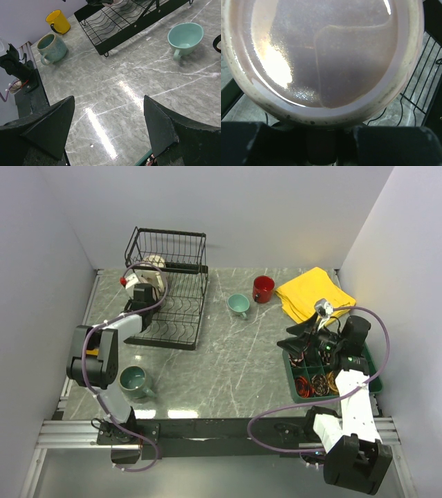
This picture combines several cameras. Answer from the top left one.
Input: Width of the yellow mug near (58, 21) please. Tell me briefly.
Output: Probably around 4.6 inches.
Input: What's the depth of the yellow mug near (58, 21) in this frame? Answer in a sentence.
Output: The yellow mug near (58, 21) sits about 25.1 inches away.
